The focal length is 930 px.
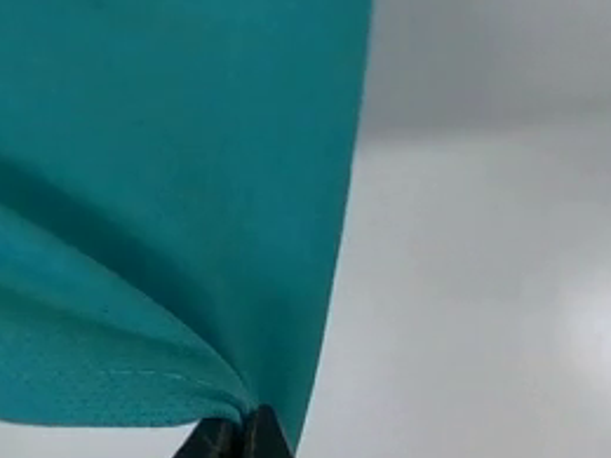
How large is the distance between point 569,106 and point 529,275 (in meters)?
0.062

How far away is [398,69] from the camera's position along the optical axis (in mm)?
320

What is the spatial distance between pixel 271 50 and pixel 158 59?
0.036 metres

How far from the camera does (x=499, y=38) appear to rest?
31.4 centimetres

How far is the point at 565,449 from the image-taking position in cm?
35.2

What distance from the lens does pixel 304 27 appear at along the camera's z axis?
0.294 m

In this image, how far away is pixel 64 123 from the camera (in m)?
0.276

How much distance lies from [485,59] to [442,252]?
70 millimetres

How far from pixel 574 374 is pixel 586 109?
3.92 inches

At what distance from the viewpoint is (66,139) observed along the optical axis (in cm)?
27.5

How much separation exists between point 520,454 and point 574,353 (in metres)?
0.047

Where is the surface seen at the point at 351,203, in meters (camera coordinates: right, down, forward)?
(0.015, -0.009, 0.335)

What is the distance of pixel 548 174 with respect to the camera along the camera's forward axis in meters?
0.325

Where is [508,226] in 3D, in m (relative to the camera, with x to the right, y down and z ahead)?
(0.072, -0.001, 0.332)

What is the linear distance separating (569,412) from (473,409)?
37 mm

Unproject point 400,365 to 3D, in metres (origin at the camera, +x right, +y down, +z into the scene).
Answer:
(0.036, 0.053, 0.351)

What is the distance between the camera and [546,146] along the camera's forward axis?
322 mm

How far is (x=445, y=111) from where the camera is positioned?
32.3 centimetres
